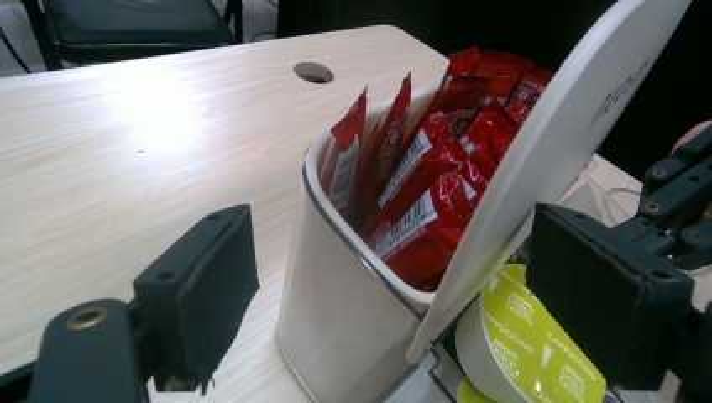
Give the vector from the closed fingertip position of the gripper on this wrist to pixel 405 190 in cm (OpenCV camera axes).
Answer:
(0.9, -1.2, 2.3)

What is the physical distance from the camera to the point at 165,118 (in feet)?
1.04

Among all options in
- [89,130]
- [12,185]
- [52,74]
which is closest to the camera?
[12,185]

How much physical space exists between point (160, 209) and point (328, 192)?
18.4 centimetres

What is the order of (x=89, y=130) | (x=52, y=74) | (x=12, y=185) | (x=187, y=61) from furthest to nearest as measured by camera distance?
(x=187, y=61), (x=52, y=74), (x=89, y=130), (x=12, y=185)

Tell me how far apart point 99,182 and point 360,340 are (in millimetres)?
233

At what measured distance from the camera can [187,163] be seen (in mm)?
290

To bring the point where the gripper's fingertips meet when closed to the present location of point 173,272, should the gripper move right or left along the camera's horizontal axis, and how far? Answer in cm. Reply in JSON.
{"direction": "left", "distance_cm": 4.3}

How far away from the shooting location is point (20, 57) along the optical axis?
1092 mm

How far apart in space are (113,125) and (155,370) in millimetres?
299

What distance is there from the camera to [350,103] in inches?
16.34

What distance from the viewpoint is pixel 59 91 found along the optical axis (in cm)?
30.8

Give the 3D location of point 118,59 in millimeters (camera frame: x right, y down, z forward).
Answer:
(-540, -323, 820)

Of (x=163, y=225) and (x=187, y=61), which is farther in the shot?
(x=187, y=61)

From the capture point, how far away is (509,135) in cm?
15.3

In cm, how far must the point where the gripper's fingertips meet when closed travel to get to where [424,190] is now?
2.6

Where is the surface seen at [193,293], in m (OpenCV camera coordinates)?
(-0.030, 0.017, 0.067)

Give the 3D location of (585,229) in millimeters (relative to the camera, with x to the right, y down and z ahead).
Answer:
(47, 6, 74)

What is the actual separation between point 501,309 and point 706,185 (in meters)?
0.12

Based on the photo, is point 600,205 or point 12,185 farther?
point 12,185

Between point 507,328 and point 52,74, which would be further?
point 52,74

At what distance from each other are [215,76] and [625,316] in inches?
15.87

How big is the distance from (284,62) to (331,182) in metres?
0.36

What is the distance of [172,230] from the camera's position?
24.7 cm

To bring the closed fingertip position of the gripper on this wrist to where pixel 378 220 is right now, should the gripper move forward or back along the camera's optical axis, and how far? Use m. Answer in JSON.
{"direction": "forward", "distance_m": 0.035}

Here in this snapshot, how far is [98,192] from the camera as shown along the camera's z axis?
0.827ft

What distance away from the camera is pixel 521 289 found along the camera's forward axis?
136mm
